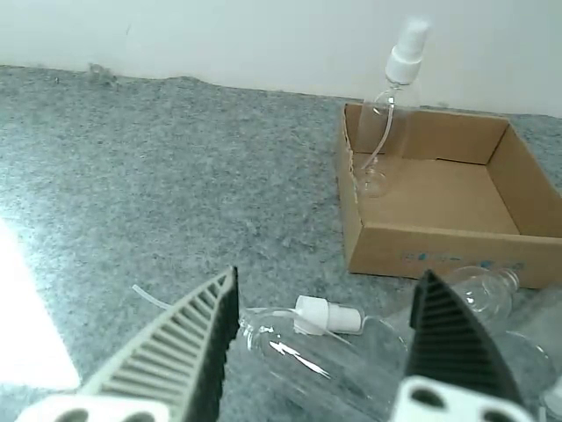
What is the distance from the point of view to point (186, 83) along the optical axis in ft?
1.33

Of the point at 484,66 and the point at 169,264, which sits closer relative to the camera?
the point at 169,264

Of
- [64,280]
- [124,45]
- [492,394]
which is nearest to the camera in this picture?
[492,394]

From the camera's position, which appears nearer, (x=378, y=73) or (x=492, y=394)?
(x=492, y=394)

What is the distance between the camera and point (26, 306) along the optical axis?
24.7 cm

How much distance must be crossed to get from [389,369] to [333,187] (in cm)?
14.6

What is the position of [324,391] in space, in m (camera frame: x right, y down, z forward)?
(0.025, 0.100, 0.226)

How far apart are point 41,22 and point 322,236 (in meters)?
0.42

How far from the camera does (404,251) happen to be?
0.26 metres

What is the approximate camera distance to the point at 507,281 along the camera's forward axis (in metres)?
0.28

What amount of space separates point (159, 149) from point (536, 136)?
1.307ft

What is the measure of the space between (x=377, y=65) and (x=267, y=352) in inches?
14.46

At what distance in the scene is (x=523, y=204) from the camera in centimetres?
32.6

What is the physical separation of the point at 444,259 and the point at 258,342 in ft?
0.43

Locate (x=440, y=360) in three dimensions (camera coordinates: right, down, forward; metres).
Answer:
(0.034, 0.031, 0.086)

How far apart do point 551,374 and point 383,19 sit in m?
0.37

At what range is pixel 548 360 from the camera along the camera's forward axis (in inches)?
9.79

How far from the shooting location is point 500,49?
44.4cm

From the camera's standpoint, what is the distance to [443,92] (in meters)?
0.48

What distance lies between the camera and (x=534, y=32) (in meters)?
0.43

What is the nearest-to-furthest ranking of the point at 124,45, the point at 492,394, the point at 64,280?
the point at 492,394, the point at 64,280, the point at 124,45

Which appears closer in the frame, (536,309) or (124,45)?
(536,309)

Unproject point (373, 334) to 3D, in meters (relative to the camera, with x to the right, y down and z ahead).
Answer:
(0.059, 0.075, 0.250)
